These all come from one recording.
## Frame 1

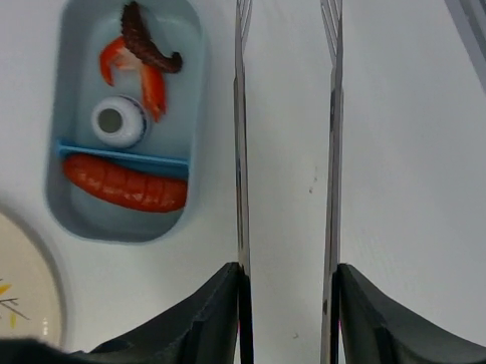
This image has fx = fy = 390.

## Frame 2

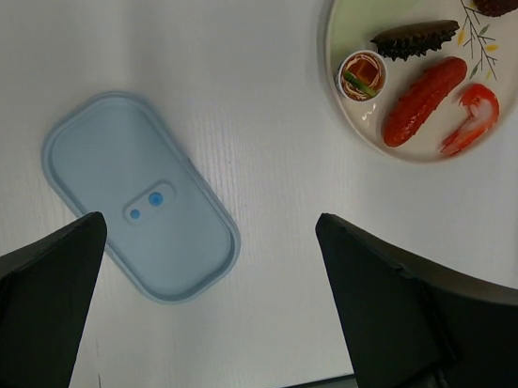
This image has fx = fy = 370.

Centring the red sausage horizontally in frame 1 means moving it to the right.
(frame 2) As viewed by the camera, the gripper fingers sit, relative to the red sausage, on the left.
